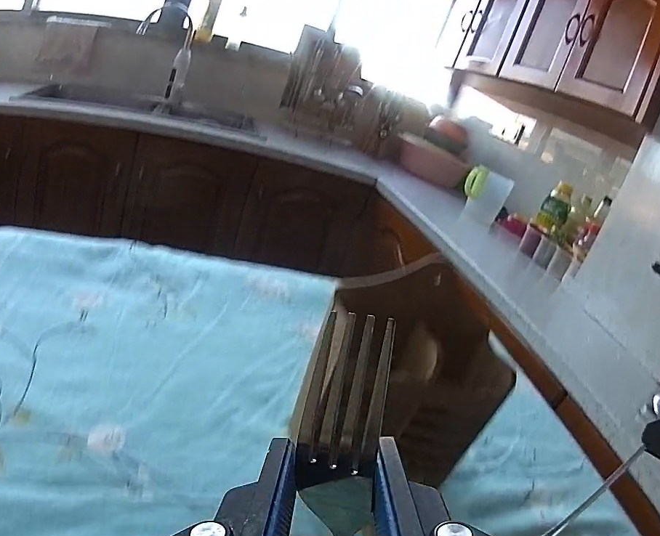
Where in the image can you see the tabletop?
[61,411]

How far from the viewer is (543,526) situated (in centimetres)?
35.3

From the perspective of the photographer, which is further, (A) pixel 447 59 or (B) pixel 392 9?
(B) pixel 392 9

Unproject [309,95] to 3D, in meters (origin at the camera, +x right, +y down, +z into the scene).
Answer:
(-0.073, -0.629, 1.546)

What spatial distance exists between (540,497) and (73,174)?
1.31 metres

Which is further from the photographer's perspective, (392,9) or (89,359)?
(392,9)

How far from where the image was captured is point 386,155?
5.773 feet

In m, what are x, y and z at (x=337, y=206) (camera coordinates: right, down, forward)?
(0.023, -0.191, 1.387)

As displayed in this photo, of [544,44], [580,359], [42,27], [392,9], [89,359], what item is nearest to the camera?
[89,359]

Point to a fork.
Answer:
[347, 383]

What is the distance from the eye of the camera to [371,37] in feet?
6.04

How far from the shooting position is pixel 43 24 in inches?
50.93

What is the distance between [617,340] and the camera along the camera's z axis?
0.83m

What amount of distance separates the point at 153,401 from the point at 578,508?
43.5 cm

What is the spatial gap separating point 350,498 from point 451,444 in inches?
10.20

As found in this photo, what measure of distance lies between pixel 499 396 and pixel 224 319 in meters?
0.31

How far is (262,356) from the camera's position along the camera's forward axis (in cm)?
46.4

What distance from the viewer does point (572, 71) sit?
3.303 ft

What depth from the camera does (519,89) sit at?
1363 mm
